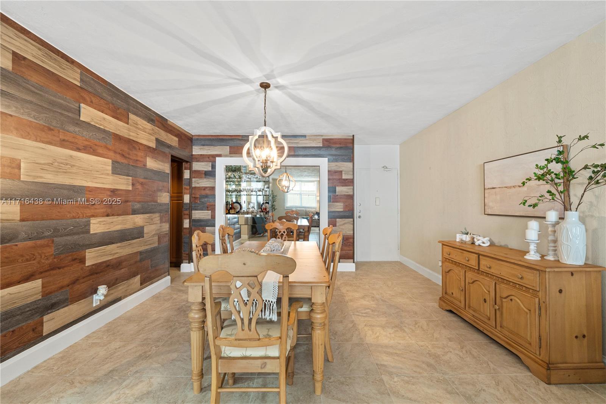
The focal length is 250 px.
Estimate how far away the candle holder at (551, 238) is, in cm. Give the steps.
Edges: (552, 222), (551, 260)
True size ≈ 31.3 cm
Size in pixels = √((552 - 551)² + (260 - 222)²) = 38 px
Depth = focal length × true size / size in pixels = 250 × 31.3 / 38 = 205.9 cm
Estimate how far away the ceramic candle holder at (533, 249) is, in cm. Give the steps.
Edges: (532, 240), (532, 259)
True size ≈ 16.3 cm
Size in pixels = 259 - 240 = 19 px
Depth = focal length × true size / size in pixels = 250 × 16.3 / 19 = 214.5 cm
